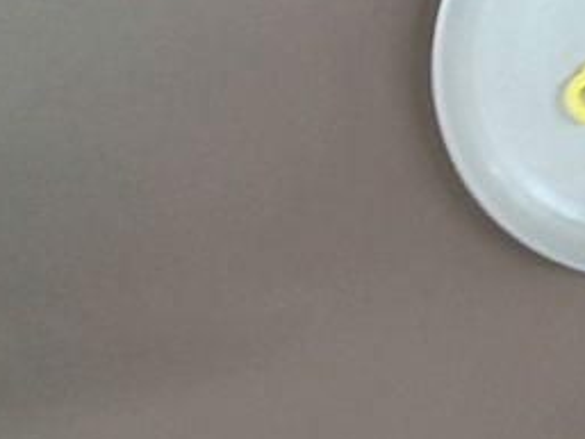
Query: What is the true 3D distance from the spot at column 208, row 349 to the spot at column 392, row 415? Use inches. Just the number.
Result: 4.1
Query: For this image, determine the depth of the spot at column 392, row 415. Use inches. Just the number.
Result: 18.8
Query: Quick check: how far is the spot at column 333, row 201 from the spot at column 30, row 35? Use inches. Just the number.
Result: 6.2
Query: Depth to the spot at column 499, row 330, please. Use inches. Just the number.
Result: 17.6
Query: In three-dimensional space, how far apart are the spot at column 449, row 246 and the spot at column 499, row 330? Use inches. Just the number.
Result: 2.1
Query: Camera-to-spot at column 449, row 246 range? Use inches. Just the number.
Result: 17.1
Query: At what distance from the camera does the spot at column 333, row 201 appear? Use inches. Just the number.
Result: 17.3
